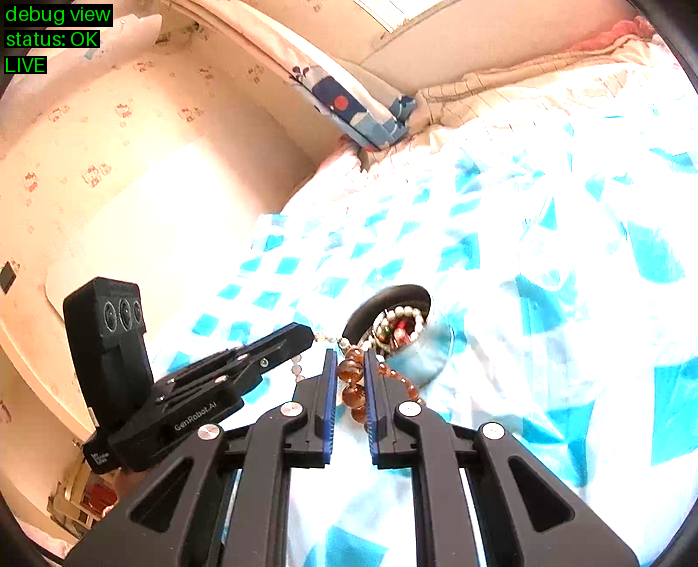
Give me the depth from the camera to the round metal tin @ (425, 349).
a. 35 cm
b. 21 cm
b. 21 cm
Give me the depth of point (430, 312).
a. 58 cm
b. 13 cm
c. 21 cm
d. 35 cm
c. 21 cm
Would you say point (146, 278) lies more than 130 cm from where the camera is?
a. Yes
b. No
b. No
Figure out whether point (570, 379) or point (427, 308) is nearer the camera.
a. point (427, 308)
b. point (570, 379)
b. point (570, 379)
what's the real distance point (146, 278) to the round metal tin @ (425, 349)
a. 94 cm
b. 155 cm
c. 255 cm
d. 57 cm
a. 94 cm
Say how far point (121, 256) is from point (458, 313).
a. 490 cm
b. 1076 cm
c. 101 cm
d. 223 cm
c. 101 cm
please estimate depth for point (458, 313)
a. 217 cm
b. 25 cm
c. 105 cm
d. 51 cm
b. 25 cm
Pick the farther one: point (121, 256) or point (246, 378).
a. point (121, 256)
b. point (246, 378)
a. point (121, 256)
